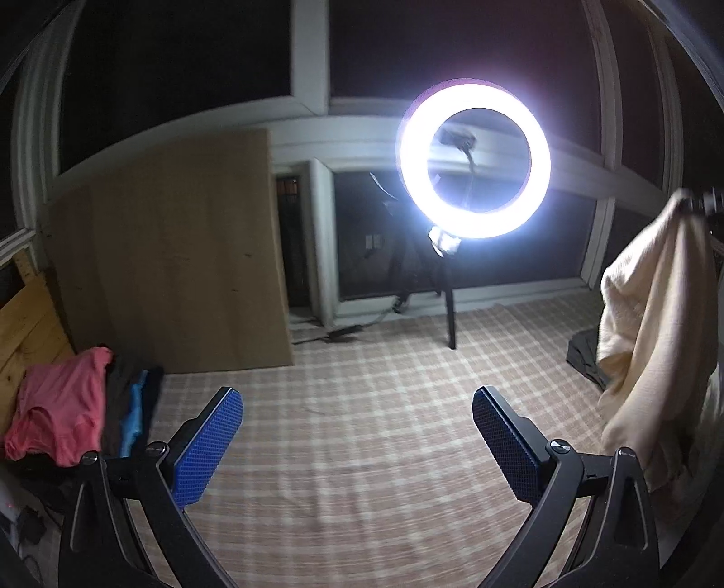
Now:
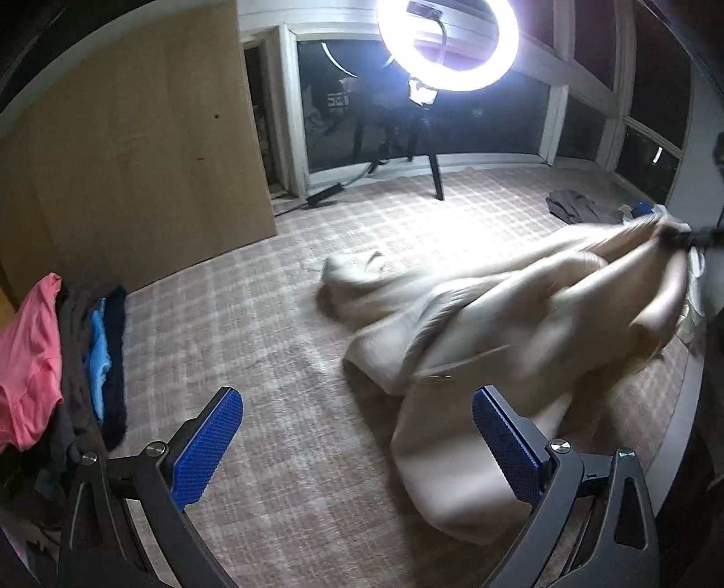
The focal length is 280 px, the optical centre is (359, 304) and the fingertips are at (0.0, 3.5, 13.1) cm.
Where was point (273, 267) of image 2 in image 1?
[279, 397]
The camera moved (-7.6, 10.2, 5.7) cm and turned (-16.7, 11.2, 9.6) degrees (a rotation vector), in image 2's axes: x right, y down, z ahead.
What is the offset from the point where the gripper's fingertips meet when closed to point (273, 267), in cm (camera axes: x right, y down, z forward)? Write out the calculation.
Match in image 1: (279, 397)
Lens distortion: too large to triangulate
Depth ≈ 35.1 cm
Right of the camera ≈ -11.3 cm
Down from the camera ≈ -4.9 cm
From the fingertips = (right, down, depth) − fingertips = (-11.3, -4.9, 35.1) − (0.0, 3.5, 13.1) = (-11.3, -8.4, 22.0) cm
Between the fingers? no
